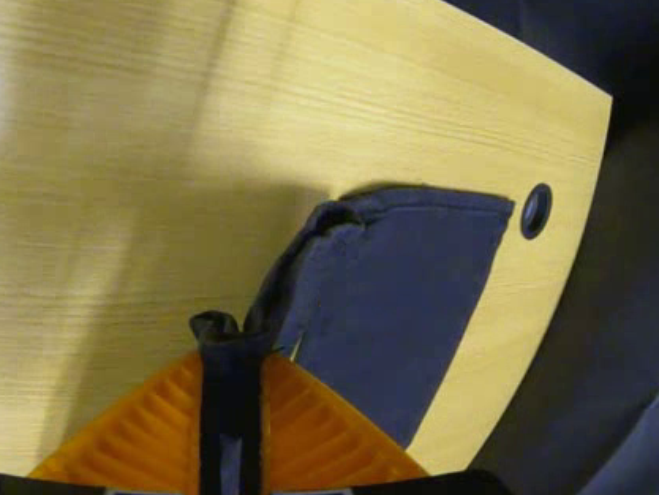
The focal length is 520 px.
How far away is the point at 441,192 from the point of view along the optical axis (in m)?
0.33

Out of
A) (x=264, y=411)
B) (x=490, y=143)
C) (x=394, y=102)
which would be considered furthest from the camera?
(x=490, y=143)

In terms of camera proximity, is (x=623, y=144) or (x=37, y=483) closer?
(x=37, y=483)

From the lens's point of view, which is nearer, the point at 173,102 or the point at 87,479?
the point at 87,479

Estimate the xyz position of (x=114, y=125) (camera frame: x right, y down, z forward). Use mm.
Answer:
(-93, -59, 199)

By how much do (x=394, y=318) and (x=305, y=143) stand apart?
6.43 inches

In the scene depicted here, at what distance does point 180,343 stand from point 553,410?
0.49 meters

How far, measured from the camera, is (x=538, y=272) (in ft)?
1.61

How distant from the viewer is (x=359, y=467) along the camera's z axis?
9.9cm

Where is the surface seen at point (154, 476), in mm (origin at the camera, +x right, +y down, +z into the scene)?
(-32, 54, 88)

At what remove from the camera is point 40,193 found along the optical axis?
0.634ft

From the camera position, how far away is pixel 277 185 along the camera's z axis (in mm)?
261

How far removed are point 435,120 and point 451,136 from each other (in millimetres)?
22

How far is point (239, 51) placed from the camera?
0.709 ft

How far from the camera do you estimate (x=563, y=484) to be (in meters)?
0.52

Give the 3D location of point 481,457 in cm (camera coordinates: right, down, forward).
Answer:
(22.3, 34.3, 64.0)

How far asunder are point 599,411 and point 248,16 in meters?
0.57

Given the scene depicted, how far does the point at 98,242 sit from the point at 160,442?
0.482 feet

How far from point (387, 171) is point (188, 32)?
151mm

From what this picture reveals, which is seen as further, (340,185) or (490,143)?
(490,143)

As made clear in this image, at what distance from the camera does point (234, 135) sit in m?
0.23

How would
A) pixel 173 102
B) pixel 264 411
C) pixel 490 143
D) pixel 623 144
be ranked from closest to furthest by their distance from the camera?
pixel 264 411
pixel 173 102
pixel 490 143
pixel 623 144

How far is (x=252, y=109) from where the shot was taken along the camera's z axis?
0.23 meters
